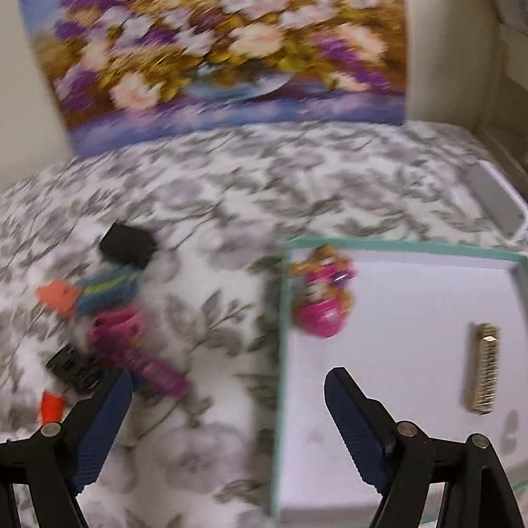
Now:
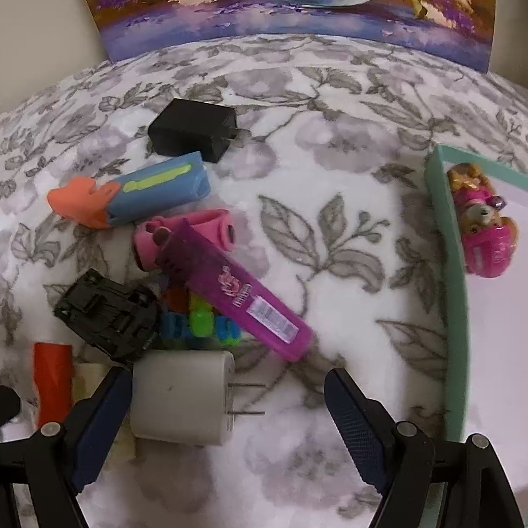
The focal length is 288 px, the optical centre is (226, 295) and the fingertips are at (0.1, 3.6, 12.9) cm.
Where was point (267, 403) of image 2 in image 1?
[165, 425]
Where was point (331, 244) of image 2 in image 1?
[208, 326]
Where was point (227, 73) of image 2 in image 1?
[157, 186]
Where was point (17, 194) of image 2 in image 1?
[13, 283]
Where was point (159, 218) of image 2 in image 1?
[103, 315]
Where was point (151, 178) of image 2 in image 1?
[101, 284]
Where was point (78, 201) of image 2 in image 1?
[57, 299]
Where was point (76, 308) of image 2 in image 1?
[58, 366]
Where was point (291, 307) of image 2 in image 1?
[179, 369]
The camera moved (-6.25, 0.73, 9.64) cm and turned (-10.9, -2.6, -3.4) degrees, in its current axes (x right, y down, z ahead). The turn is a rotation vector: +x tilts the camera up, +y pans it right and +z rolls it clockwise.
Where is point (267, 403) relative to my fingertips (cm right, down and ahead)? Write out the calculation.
In image 1: (165, 425)
Lens distortion: too large to triangulate
Depth ~ 12.9 cm
Right of the camera ~ 2.0 cm
Down from the camera ~ 5.2 cm
Offset = (right, down, depth) - fingertips = (2.0, 5.2, 12.9) - (0.1, 3.6, 12.9) = (1.9, 1.6, 0.0) cm
Is that point where the fingertips would close? maybe
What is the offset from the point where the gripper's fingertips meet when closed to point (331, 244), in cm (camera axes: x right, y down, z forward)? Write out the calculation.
In image 1: (208, 326)
Lens distortion: small
Without the rotation = (208, 326) rotated by (10.9, 2.6, 3.4) degrees = (221, 270)
Shift in x = 221 - 331 = -110 px
Pixels from centre = 221 - 226 = -5 px
Depth = (focal length * move right - pixels from centre * move ahead) / shift = (288 * (-6.25) - (-5) * 9.64) / (-110) = (-1800 - (-48.2)) / (-110) = -1751.8 / (-110) = 15.9 cm
Right of the camera ~ 6.2 cm
Down from the camera ~ -3.0 cm
Offset = (right, down, depth) - fingertips = (6.2, -3.0, 15.9) - (0.1, 3.6, 12.9) = (6.1, -6.6, 3.0) cm
Is that point where the fingertips would close? no
